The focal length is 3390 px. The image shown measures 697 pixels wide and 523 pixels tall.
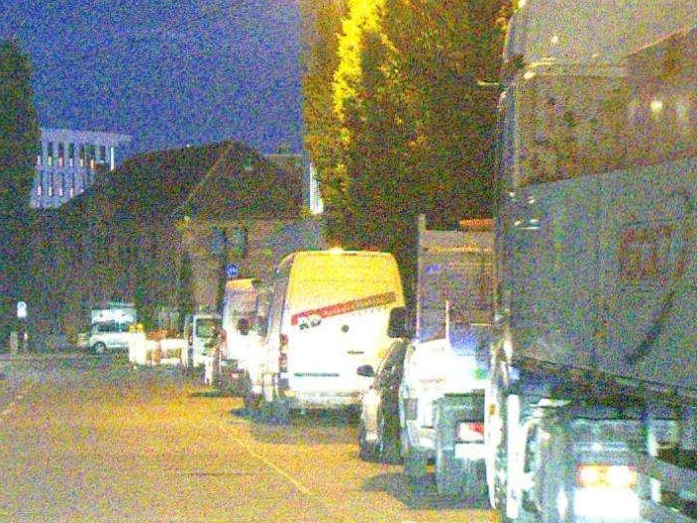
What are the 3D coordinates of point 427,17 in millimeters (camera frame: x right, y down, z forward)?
(1499, -4611, 64932)

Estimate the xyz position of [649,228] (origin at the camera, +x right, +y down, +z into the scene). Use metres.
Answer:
(1.48, -0.16, 16.84)

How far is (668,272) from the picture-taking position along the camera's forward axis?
1621 cm

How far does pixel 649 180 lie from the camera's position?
16766mm

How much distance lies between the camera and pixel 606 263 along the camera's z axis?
60.0 ft

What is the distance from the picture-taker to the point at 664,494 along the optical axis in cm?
1760

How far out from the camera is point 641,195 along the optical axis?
678 inches

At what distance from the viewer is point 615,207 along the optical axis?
17919 mm

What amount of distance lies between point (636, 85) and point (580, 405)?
1977mm

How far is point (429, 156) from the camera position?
64.2m

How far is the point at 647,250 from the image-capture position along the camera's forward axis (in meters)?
16.9

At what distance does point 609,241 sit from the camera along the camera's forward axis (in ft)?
59.3

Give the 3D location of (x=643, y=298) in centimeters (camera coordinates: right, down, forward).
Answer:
(147, 19, 1708)
